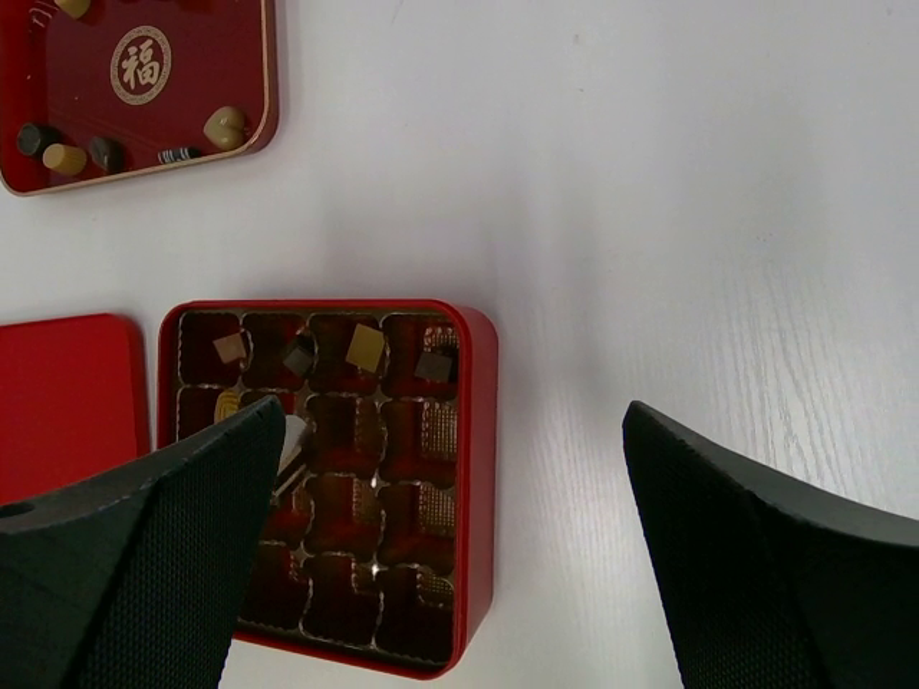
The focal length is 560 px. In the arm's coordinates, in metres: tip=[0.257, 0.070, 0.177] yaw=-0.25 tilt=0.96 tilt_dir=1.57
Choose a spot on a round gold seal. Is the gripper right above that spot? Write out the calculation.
Round gold seal: pixel (141, 61)
Spot straight below the gripper: (557, 389)
Error right in the picture ≈ -0.290 m
Error up in the picture ≈ 0.226 m
Picture right, in the arm's axes = (cos(yaw), sin(yaw)) = (cos(-0.25), sin(-0.25)) = (0.969, -0.247)
Picture up, in the arm's axes = (-sin(yaw), cos(yaw)) = (0.247, 0.969)
Move = error right × picture right + error up × picture up = -0.290 × (0.969, -0.247) + 0.226 × (0.247, 0.969) = (-0.225, 0.291) m
New position = tip + move = (0.257, 0.070) + (-0.225, 0.291) = (0.032, 0.361) m
Length of the move = √((-0.225)² + 0.291²) = 0.368 m
Lined up (within 0.02 m)? 0.368 ≥ 0.02, so no
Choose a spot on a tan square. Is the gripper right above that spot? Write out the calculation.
Tan square: pixel (368, 343)
Spot straight below the gripper: (557, 389)
Error right in the picture ≈ -0.102 m
Error up in the picture ≈ 0.024 m
Picture right, in the arm's axes = (cos(yaw), sin(yaw)) = (cos(-0.25), sin(-0.25)) = (0.969, -0.247)
Picture up, in the arm's axes = (-sin(yaw), cos(yaw)) = (0.247, 0.969)
Move = error right × picture right + error up × picture up = -0.102 × (0.969, -0.247) + 0.024 × (0.247, 0.969) = (-0.093, 0.048) m
New position = tip + move = (0.257, 0.070) + (-0.093, 0.048) = (0.164, 0.118) m
Length of the move = √((-0.093)² + 0.048²) = 0.105 m
Lined up (within 0.02 m)? 0.105 ≥ 0.02, so no
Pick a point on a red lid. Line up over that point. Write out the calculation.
Red lid: pixel (75, 422)
Spot straight below the gripper: (557, 389)
Error right in the picture ≈ -0.344 m
Error up in the picture ≈ -0.031 m
Picture right, in the arm's axes = (cos(yaw), sin(yaw)) = (cos(-0.25), sin(-0.25)) = (0.969, -0.247)
Picture up, in the arm's axes = (-sin(yaw), cos(yaw)) = (0.247, 0.969)
Move = error right × picture right + error up × picture up = -0.344 × (0.969, -0.247) + (-0.031) × (0.247, 0.969) = (-0.341, 0.055) m
New position = tip + move = (0.257, 0.070) + (-0.341, 0.055) = (-0.084, 0.125) m
Length of the move = √((-0.341)² + 0.055²) = 0.345 m
Lined up before the move (within 0.02 m)? 0.345 ≥ 0.02, so no
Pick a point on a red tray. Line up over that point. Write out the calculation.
Red tray: pixel (362, 520)
Spot straight below the gripper: (557, 389)
Error right in the picture ≈ -0.112 m
Error up in the picture ≈ -0.079 m
Picture right, in the arm's axes = (cos(yaw), sin(yaw)) = (cos(-0.25), sin(-0.25)) = (0.969, -0.247)
Picture up, in the arm's axes = (-sin(yaw), cos(yaw)) = (0.247, 0.969)
Move = error right × picture right + error up × picture up = -0.112 × (0.969, -0.247) + (-0.079) × (0.247, 0.969) = (-0.128, -0.049) m
New position = tip + move = (0.257, 0.070) + (-0.128, -0.049) = (0.129, 0.021) m
Length of the move = √((-0.128)² + (-0.049)²) = 0.137 m
Lined up before the move (within 0.02 m)? 0.137 ≥ 0.02, so no
